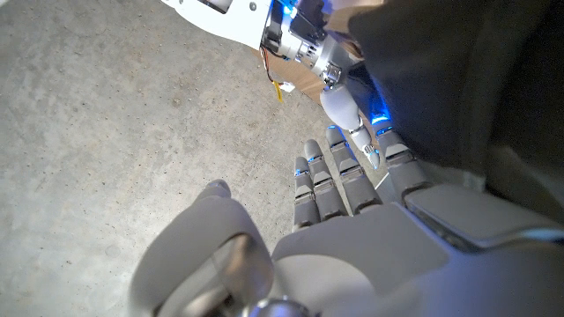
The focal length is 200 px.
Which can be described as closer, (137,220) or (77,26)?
(77,26)

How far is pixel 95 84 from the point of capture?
59.6 cm

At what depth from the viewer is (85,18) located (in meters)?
0.556

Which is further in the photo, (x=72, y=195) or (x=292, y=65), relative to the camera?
(x=72, y=195)

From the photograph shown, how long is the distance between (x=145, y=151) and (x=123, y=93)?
176mm

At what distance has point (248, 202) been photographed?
79.6cm

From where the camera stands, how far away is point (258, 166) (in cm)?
76.9

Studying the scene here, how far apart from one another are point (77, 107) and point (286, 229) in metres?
0.815

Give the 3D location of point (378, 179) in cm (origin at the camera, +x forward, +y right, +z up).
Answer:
(87.6, 42.8, -4.5)

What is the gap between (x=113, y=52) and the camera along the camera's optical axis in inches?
23.10

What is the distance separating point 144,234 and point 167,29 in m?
0.660

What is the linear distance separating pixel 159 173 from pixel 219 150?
0.730 ft

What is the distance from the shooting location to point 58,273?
2.305 ft

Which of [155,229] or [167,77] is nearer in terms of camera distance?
[167,77]

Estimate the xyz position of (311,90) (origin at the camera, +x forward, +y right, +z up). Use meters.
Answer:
(0.667, 0.097, 0.245)

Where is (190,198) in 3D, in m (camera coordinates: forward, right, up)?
(0.742, -0.350, -0.106)

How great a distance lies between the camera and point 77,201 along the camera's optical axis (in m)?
0.661

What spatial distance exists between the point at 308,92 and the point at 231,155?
355 millimetres

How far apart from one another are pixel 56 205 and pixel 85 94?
1.178 feet

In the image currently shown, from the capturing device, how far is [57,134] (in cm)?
60.6

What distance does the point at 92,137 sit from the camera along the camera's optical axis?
2.059 ft
